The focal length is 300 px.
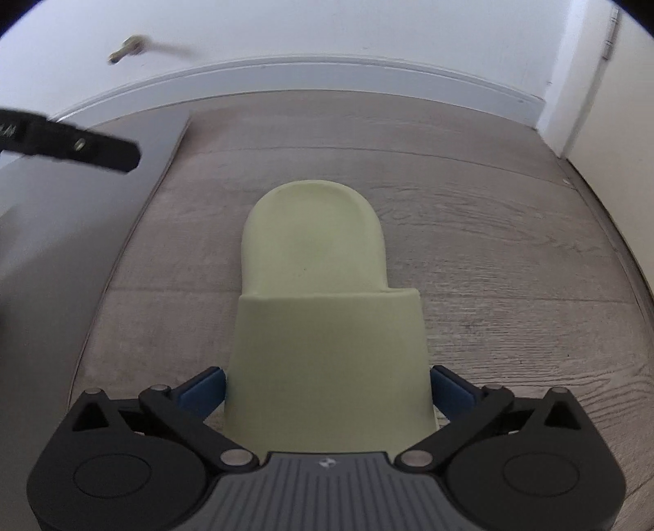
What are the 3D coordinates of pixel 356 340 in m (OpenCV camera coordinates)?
(0.010, 0.017, 0.113)

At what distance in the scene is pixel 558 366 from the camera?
0.578 feet

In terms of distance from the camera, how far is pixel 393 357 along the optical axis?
0.367 ft

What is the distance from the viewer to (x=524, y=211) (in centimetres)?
26.2

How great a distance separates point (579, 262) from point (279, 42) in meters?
0.487

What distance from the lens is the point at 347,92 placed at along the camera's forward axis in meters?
0.391

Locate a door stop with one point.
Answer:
[127, 47]

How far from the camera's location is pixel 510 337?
190 mm

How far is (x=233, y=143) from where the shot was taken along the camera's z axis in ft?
1.005

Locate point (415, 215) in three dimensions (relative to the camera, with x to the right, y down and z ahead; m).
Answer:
(0.075, -0.069, 0.248)

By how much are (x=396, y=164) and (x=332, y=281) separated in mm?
198

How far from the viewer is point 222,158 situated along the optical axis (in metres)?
0.290

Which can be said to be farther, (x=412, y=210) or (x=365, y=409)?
(x=412, y=210)

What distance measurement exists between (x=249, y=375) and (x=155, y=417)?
0.048 meters

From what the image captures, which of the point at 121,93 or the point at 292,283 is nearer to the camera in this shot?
the point at 292,283

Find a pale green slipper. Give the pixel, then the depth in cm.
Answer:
(327, 311), 11.7 cm

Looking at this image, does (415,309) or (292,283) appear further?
(292,283)

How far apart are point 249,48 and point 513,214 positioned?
434 mm

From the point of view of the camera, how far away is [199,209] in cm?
24.9
